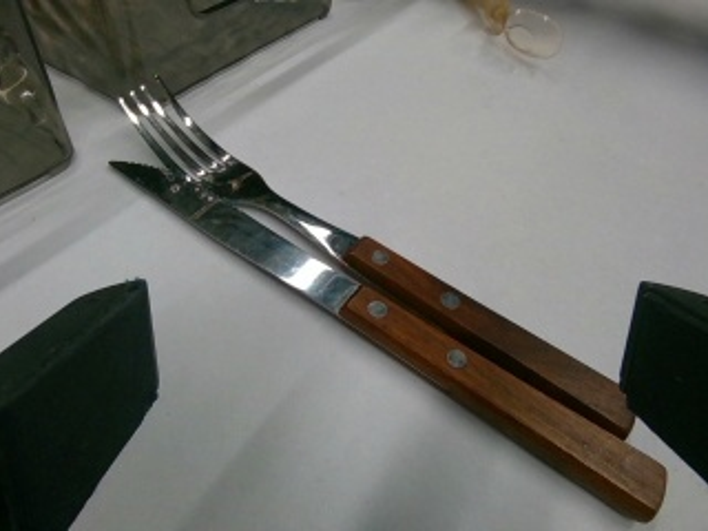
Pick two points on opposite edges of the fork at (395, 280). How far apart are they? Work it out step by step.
Actual span ≈ 21.8 cm
Edges: (123, 98), (624, 434)
Span in pixels = √((624 − 123)² + (434 − 98)²) = 603 px
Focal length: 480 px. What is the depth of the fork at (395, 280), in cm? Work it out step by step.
Distance = focal length × actual span ÷ span in pixels = 480 × 21.8 ÷ 603 = 17.4 cm
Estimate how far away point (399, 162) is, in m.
0.209
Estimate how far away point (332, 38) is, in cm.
27.1
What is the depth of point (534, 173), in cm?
21.9
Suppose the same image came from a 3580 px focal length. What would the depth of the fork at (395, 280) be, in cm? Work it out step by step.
Distance = focal length × actual span ÷ span in pixels = 3580 × 21.8 ÷ 603 = 129.4 cm
